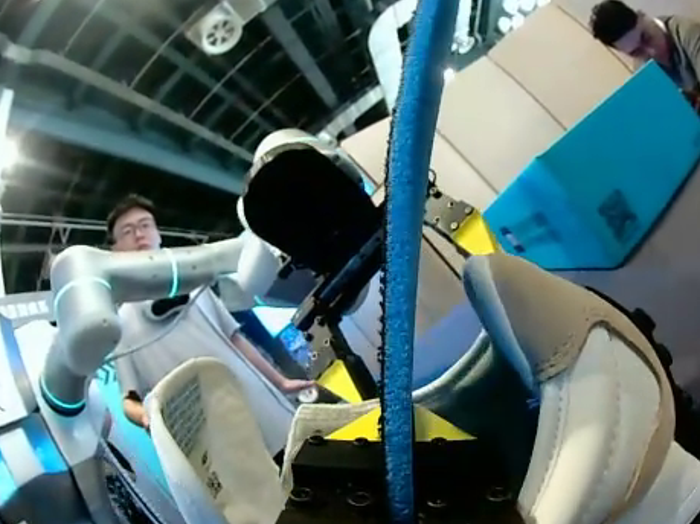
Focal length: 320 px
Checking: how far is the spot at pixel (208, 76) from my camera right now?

Roughly 378 centimeters

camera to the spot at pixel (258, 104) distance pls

Roughly 485 centimeters

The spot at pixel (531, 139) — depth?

Roughly 193 centimeters

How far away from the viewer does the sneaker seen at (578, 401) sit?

Roughly 6 centimeters

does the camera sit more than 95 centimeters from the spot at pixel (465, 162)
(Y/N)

Y

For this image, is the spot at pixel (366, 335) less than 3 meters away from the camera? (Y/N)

Y

